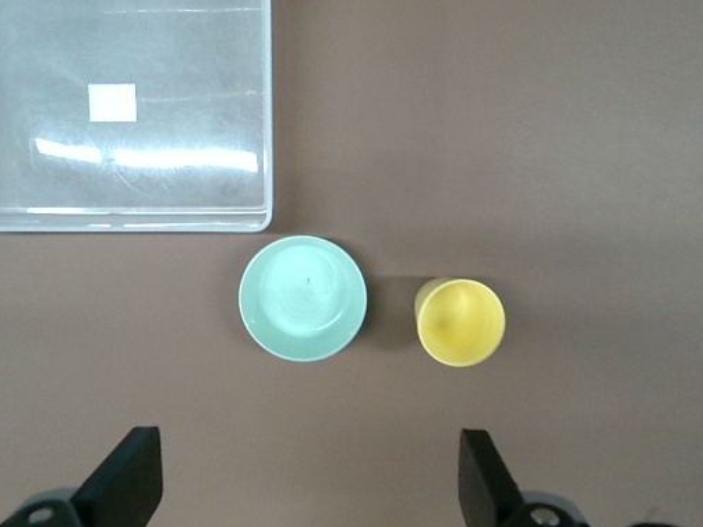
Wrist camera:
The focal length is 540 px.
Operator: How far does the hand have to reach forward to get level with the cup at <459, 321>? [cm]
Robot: 36.7 centimeters along the approach axis.
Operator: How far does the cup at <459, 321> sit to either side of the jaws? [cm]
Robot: About 12.4 centimeters right.
